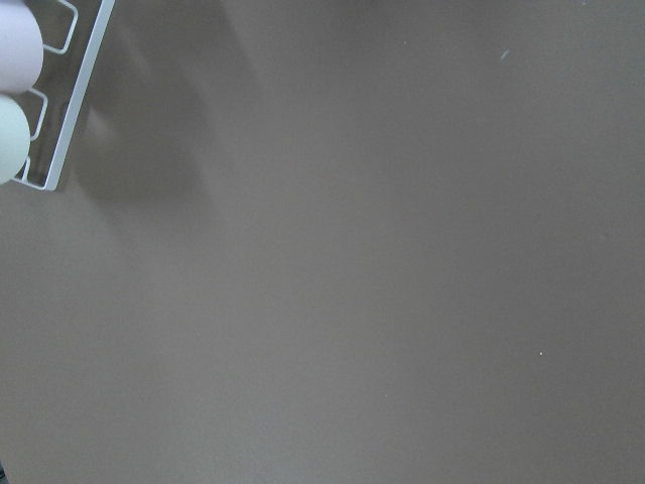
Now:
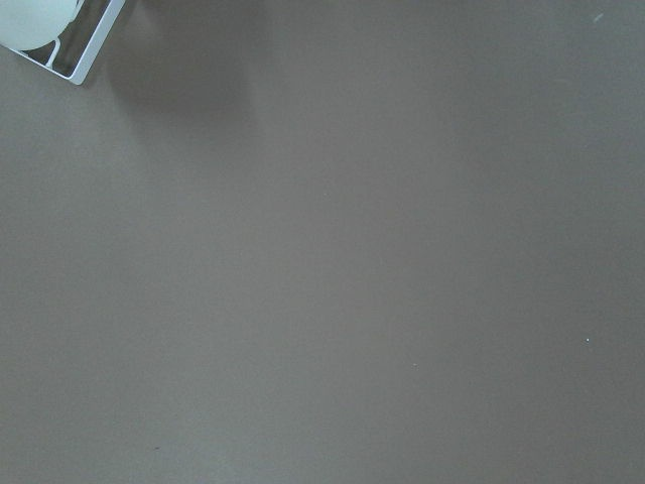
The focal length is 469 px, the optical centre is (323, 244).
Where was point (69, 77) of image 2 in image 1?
[43, 186]
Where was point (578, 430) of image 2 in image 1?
[543, 439]
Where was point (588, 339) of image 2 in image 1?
[539, 355]
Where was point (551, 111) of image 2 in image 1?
[473, 149]
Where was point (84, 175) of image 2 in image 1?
[70, 269]
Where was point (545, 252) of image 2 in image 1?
[487, 281]
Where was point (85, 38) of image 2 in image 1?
[51, 148]
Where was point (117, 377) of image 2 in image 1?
[127, 442]
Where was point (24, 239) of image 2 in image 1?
[29, 332]
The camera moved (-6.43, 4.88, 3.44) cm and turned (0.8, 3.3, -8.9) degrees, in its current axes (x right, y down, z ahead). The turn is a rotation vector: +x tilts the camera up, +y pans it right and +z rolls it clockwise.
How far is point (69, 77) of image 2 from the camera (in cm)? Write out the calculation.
In image 1: (43, 186)
Lens distortion: small
With the camera's turn undone = (43, 186) rotated by (-0.8, -3.3, 8.9) degrees = (18, 144)
Disparity in y = 144 − 77 = 67 px
Pixels from centre = 144 − 244 = -100 px
Depth = (focal length × move down − pixels from centre × move ahead) / disparity = (469 × 4.88 − (-100) × 3.44) / 67 = (2288.72 − (-344)) / 67 = 2632.72 / 67 = 39.3 cm
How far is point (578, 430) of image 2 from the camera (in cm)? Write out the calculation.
In image 1: (543, 439)
Lens distortion: small
With the camera's turn undone = (543, 439) rotated by (-0.8, -3.3, 8.9) degrees = (480, 471)
Disparity in x = 480 − 578 = -98 px
Pixels from centre = 480 − 323 = 157 px
Depth = (focal length × move right − pixels from centre × move ahead) / disparity = (469 × (-6.43) − 157 × 3.44) / (-98) = (-3015.67 − 540.08) / (-98) = -3555.75 / (-98) = 36.3 cm
